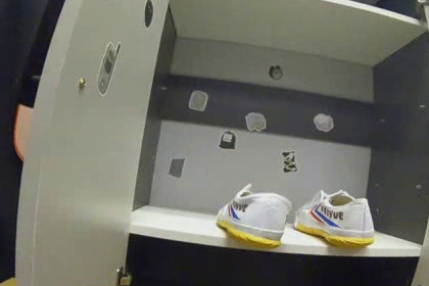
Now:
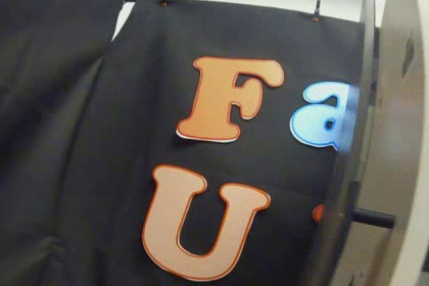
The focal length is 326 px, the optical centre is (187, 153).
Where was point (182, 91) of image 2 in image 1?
[41, 16]
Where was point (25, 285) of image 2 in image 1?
out of view
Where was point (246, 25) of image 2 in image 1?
out of view
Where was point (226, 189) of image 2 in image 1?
hidden
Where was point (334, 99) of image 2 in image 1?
hidden
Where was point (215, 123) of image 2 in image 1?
hidden
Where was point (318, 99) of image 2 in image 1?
hidden
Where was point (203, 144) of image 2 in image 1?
hidden
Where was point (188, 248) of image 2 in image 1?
hidden
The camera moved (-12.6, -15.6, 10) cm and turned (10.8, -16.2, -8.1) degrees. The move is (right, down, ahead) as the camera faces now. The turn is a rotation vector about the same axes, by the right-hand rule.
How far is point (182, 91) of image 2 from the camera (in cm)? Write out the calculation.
Match in image 1: (41, 16)
Lens distortion: too large to triangulate
Depth ≈ 93.8 cm
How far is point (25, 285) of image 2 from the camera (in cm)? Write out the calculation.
Match in image 1: out of view, so can't triangulate
Depth ≈ 73.8 cm
